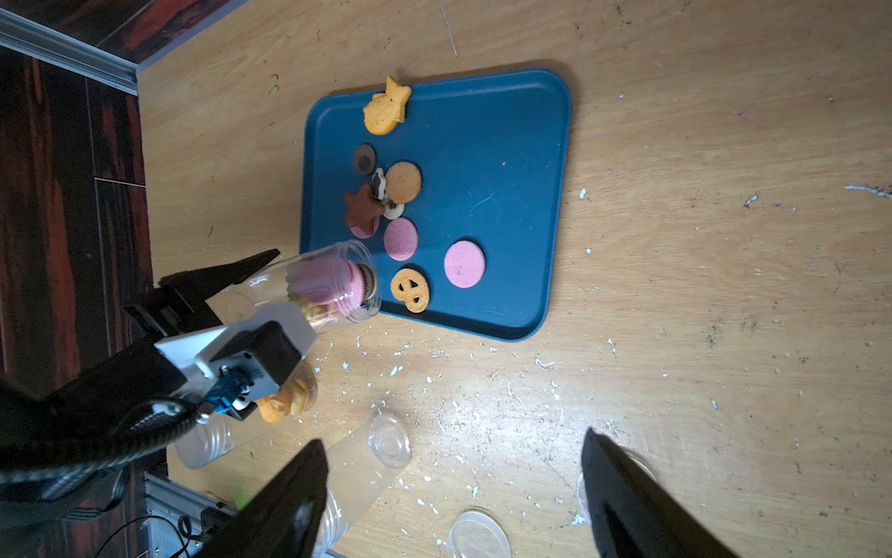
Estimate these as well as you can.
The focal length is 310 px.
Question: Determine the left-right offset of the tray at (506, 169) from the fingertips. Answer in mm. Just the number. Count right as positive.
Answer: 48

Question: How deep is the tray at (506, 169) relative to the fingertips, in the gripper's pointing direction? Answer in mm. Just the number.
Answer: 233

Question: how much up/down does the arm need to go, in the tool frame, to face the tray at (506, 169) straight on
Answer in mm. Just the number. Count down as positive.
Answer: -42

